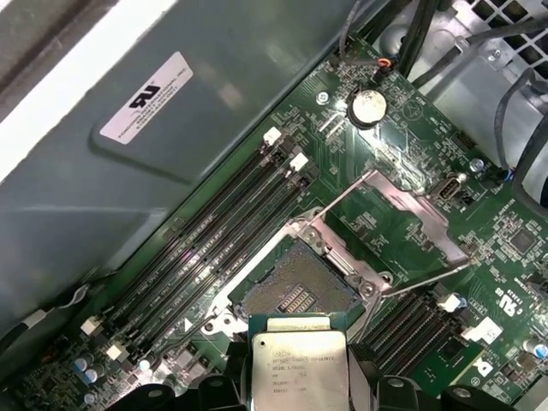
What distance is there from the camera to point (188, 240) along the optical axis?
20.4cm

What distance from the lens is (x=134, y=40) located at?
0.184 ft

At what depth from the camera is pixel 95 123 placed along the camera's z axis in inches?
3.28

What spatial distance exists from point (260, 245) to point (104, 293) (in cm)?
9.9

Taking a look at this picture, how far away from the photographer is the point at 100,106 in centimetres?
8.0

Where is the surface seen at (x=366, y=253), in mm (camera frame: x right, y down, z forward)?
(56, 26, 203)

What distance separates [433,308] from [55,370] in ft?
0.750

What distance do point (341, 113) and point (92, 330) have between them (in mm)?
191

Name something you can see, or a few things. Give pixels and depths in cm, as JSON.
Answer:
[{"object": "green motherboard", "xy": [412, 120], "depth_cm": 20.3}, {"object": "cpu cover", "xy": [424, 214], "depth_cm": 14.7}, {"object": "bare socket", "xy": [295, 292], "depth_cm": 20.1}]

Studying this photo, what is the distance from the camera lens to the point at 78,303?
0.197 m

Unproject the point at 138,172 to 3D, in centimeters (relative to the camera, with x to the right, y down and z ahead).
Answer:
(-5.0, -1.4, 12.6)

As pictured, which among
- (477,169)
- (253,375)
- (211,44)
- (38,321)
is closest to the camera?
(211,44)

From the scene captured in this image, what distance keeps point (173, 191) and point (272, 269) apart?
7.3 cm

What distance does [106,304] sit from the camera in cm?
20.2

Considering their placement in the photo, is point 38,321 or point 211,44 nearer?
point 211,44

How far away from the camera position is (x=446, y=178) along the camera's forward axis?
0.654 feet

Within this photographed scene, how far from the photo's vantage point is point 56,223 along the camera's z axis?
0.108 meters

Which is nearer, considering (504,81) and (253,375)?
(253,375)
